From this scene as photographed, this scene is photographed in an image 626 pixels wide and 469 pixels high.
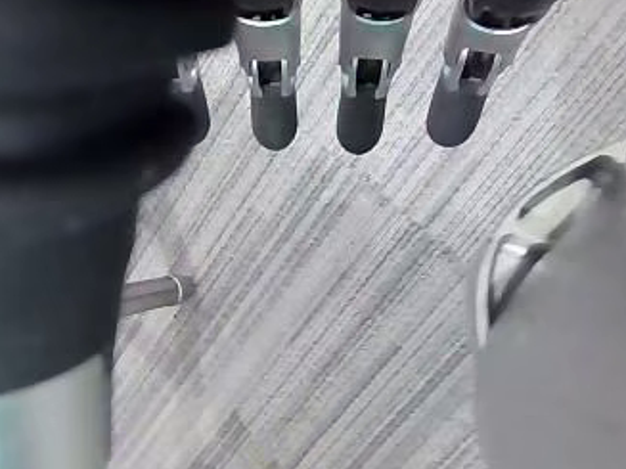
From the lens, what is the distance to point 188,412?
70.8 centimetres

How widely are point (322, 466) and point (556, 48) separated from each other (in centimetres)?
47.2

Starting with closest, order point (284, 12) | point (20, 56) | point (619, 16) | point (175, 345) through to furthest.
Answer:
point (20, 56) < point (284, 12) < point (619, 16) < point (175, 345)

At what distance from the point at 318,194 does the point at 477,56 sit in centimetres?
50.2

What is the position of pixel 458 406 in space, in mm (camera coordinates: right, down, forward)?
(140, 168, 575)

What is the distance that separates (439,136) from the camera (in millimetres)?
167

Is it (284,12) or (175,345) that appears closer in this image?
(284,12)

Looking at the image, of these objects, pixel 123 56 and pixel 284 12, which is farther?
pixel 284 12

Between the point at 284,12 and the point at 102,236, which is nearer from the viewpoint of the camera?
the point at 102,236

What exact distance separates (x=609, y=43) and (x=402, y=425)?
15.59 inches

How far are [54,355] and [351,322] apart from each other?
1.845ft

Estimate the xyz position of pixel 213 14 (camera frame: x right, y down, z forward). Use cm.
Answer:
(-1.0, -2.3, 6.0)

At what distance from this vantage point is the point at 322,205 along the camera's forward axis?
2.051 feet

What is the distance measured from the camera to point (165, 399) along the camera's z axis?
2.365 ft

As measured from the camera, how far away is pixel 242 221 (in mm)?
665

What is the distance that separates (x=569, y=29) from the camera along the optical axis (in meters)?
0.526

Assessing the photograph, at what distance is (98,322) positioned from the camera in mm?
67

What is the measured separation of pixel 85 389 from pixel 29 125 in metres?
0.035

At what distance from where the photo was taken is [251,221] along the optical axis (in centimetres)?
66.1

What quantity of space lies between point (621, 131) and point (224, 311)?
435mm

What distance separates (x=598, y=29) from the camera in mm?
519

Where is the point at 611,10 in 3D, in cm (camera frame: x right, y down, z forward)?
(24.7, -18.6, 51.5)

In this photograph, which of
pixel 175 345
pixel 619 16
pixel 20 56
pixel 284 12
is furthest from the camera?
pixel 175 345
